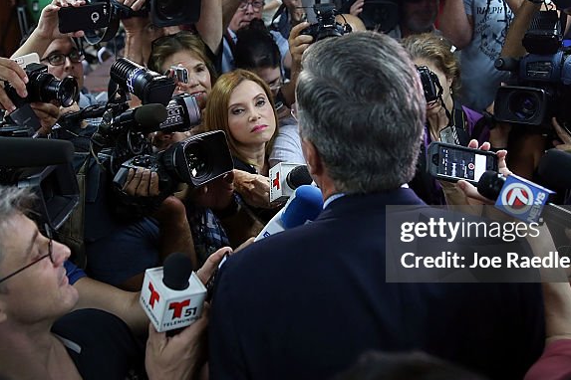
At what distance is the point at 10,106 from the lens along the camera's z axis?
135 cm

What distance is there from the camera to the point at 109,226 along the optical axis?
4.99ft

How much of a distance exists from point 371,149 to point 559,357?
39 centimetres

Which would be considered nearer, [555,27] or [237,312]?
[237,312]

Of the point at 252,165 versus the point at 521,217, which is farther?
the point at 252,165

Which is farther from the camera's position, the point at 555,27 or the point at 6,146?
the point at 555,27

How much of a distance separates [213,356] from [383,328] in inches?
10.2

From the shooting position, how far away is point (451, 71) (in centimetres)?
211

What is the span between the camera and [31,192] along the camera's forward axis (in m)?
1.11

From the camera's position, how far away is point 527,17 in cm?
228

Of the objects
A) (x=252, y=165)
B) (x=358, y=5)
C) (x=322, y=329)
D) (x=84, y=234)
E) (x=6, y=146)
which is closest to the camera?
(x=322, y=329)

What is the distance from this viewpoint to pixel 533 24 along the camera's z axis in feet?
7.04

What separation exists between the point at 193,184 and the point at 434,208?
0.59 metres

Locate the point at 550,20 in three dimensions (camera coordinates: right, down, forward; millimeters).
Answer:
(909, -582, 2087)

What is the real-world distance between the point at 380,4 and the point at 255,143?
1096 mm

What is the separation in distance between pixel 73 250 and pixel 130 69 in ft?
1.62

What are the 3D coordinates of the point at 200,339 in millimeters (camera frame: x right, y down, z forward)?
(-143, 250, 1077)

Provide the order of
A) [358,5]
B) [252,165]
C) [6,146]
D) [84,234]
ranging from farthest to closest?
[358,5] → [252,165] → [84,234] → [6,146]

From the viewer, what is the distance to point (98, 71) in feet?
20.4

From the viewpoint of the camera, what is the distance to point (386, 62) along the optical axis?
0.97m

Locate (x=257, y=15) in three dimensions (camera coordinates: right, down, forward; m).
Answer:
(-0.14, -0.88, 3.07)

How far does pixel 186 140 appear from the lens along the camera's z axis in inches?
55.9

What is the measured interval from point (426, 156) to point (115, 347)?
71cm
